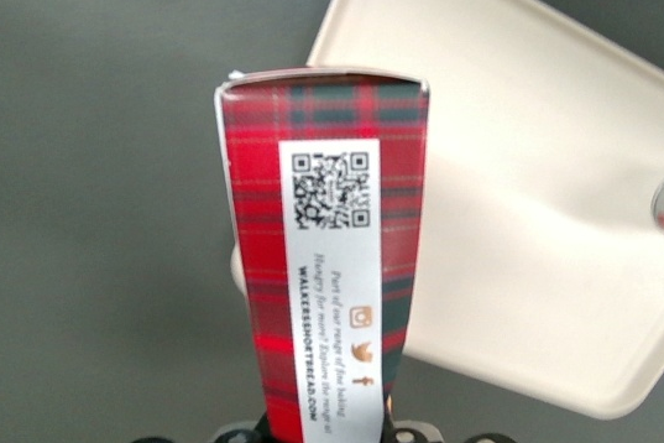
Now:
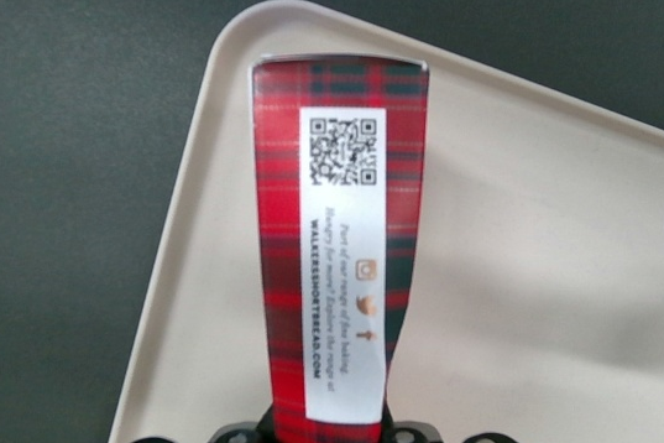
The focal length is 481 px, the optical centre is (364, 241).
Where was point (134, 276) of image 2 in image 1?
hidden
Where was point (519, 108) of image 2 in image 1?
[544, 28]
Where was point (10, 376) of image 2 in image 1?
[186, 168]
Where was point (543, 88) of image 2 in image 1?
[562, 16]
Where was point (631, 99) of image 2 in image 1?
[622, 32]
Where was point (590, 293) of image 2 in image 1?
[567, 166]
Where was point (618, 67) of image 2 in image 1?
[619, 7]
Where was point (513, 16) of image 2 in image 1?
out of view
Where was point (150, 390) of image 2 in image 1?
hidden
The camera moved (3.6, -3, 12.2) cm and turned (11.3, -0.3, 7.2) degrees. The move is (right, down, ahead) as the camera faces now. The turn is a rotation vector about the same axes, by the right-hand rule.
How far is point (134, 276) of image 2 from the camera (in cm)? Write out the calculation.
Match in image 1: hidden, so can't triangulate
Depth ≈ 21.7 cm
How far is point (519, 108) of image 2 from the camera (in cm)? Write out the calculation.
Match in image 1: (544, 28)
Lens distortion: small
With the camera's turn undone = (544, 28) rotated by (-11.3, 0.3, -7.2) degrees = (514, 114)
Parallax in y = 114 − 108 = 6 px, too small to triangulate
Depth ≈ 22.3 cm
